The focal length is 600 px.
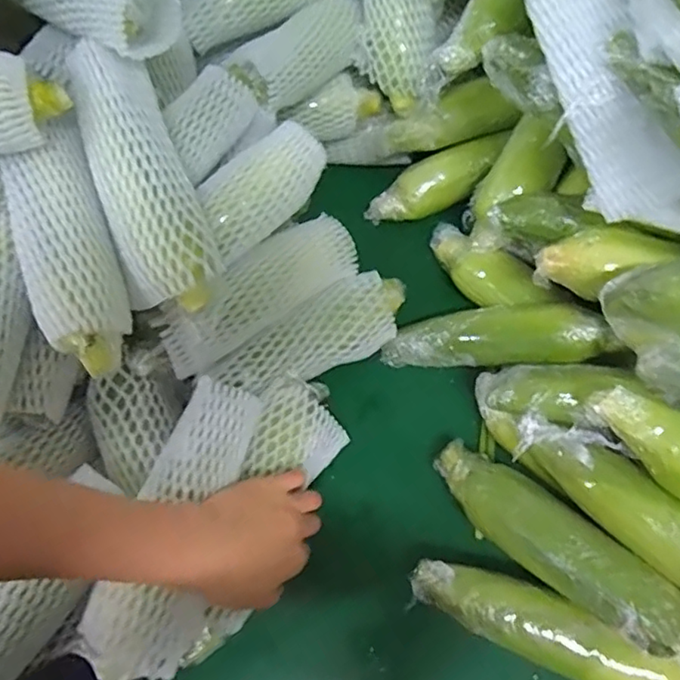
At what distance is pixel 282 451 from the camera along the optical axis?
1.648 feet

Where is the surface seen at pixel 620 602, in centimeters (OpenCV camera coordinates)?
(19.7, 18.4, 41.9)

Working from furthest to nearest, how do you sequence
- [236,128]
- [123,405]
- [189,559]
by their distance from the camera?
[236,128] > [123,405] > [189,559]

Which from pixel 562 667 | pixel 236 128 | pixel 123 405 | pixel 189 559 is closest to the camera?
pixel 189 559

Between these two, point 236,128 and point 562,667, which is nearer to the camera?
point 562,667

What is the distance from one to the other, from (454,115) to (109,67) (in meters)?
0.35

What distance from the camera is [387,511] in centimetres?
54.0

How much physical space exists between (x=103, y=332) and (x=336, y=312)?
8.26 inches

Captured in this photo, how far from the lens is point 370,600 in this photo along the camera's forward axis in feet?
1.65

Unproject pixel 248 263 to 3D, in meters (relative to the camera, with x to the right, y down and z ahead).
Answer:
(-0.084, -0.070, 0.543)

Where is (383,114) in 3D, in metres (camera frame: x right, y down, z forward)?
(0.049, -0.253, 0.670)

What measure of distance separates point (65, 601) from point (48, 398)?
0.504 feet

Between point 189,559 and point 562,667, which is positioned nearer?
point 189,559

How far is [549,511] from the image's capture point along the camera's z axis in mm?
469

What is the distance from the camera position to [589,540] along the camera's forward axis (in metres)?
0.45

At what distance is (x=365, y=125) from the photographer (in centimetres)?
66.9

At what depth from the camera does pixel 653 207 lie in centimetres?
43.3

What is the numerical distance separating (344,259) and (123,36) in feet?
0.86

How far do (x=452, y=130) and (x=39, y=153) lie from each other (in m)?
0.41

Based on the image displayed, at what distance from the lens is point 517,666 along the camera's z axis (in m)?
0.47

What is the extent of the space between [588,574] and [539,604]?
1.90 inches

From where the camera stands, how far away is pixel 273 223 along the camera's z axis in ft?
1.79

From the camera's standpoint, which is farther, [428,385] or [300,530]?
[428,385]
